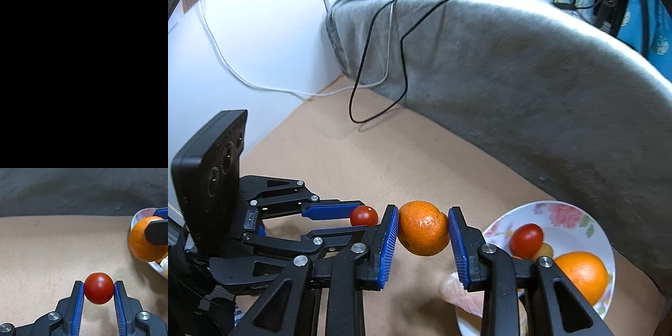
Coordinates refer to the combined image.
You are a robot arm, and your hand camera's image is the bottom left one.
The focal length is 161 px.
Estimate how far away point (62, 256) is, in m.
0.203
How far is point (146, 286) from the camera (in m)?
0.202
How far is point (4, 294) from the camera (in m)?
0.145
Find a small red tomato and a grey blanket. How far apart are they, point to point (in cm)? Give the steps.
Small red tomato: pixel (98, 288), depth ≈ 11.3 cm
Grey blanket: pixel (63, 170), depth ≈ 20.7 cm
Difference across the image ≈ 14.6 cm
Depth difference = 20.7 − 11.3 = 9.4 cm
Distance = √(difference across the image² + depth difference²) = √(14.6² + 9.4²) = 17.4 cm
